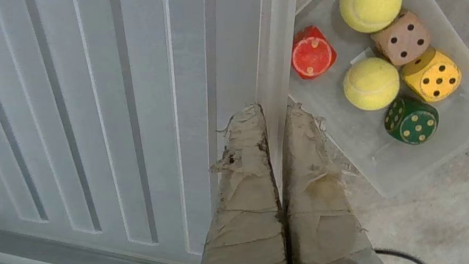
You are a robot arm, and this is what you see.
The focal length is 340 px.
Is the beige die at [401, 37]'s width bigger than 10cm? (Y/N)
N
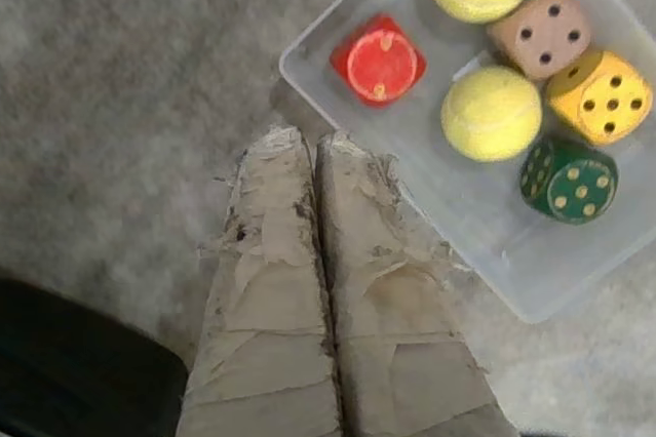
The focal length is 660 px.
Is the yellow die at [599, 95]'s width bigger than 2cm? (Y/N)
Y
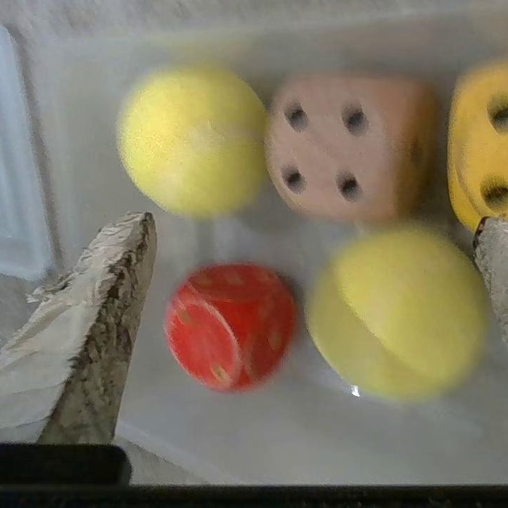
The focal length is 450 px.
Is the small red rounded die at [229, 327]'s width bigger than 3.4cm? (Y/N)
Y
